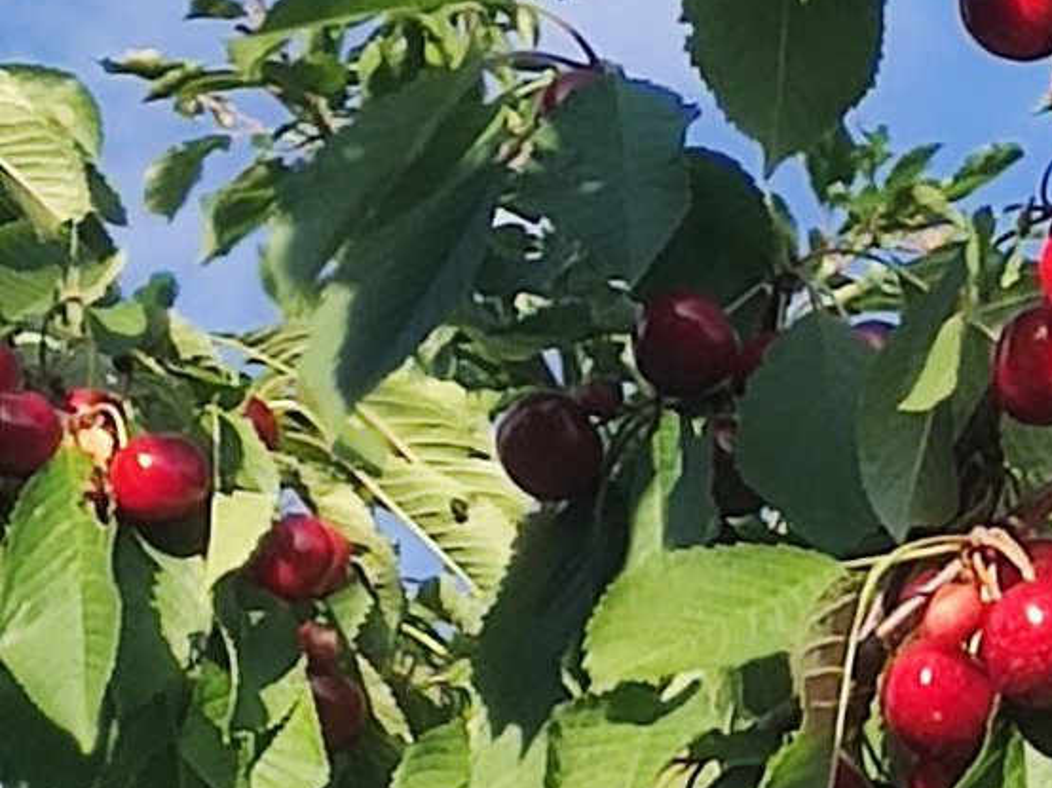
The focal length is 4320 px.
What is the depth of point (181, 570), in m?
0.928
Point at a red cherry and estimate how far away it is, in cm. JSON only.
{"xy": [1039, 644], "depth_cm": 70.0}
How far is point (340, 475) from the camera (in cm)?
106.5
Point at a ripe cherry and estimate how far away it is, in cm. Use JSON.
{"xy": [1030, 2], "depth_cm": 76.8}
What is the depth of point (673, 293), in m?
0.840
